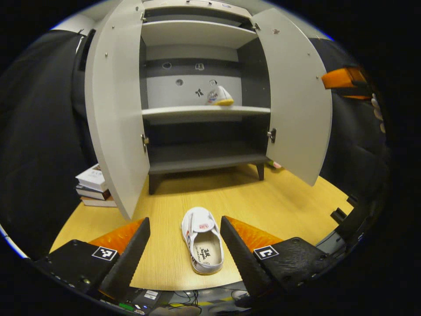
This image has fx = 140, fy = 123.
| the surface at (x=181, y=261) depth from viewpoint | 9 in |
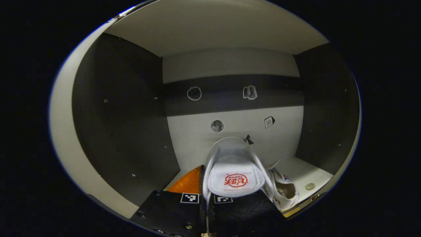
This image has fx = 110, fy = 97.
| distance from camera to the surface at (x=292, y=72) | 7 in |
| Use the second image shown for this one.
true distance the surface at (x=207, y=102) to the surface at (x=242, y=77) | 4 in |
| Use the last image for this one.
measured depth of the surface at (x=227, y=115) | 9 in |
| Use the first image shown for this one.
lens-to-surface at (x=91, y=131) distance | 5 in |
